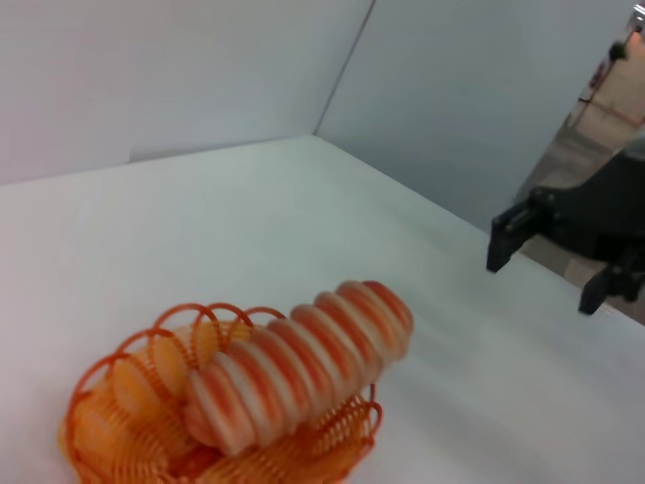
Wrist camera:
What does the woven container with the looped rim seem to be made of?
Plastic strands
What is the depth value of the spot at pixel 246,162? Use cm. Round it. Return JSON.
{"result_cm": 71}
Between the spot at pixel 166,308 and the basket at 102,434, which is nearer the lens? Return JSON.
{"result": "basket at 102,434"}
Report the depth value at the long bread at 296,363. Use cm. Round it. Return JSON.
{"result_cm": 31}
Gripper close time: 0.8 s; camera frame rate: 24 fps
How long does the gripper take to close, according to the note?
The gripper takes 0.8 s to close.
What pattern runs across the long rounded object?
Reddish-orange and cream stripes
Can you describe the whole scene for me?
A long, striped, bread-like object rests on an orange woven basket with a looped rim. The basket sits on a white surface with pale upright panels behind it. A dark gripper-like part reaches in from the right, and some blurry background shows at the upper right.
what depth is the spot at pixel 481,132 at
Use cm. Round it. Return JSON.
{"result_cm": 86}
